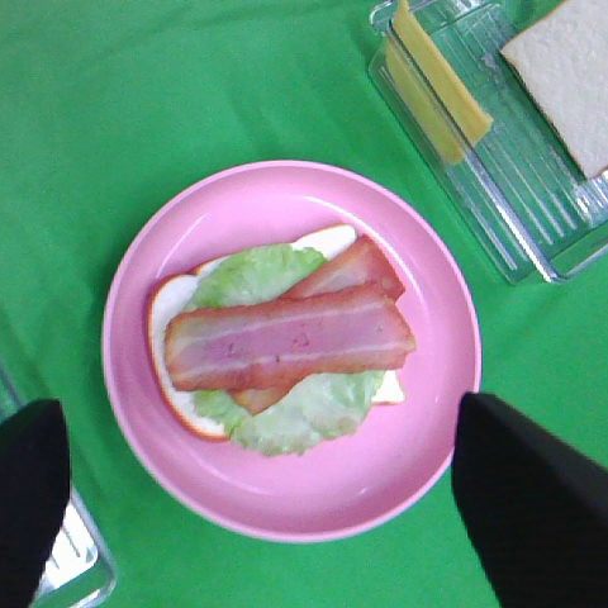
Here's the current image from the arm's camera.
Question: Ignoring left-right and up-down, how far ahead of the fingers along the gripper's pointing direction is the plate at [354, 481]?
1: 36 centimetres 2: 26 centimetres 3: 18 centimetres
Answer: 3

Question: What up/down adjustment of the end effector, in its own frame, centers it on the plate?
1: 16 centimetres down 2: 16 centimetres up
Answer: 1

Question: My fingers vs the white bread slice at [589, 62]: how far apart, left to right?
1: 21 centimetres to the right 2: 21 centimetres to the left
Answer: 1

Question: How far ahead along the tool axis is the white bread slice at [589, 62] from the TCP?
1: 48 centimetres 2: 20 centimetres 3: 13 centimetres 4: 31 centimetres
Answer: 4

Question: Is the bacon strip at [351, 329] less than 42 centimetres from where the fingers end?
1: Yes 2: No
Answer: 1

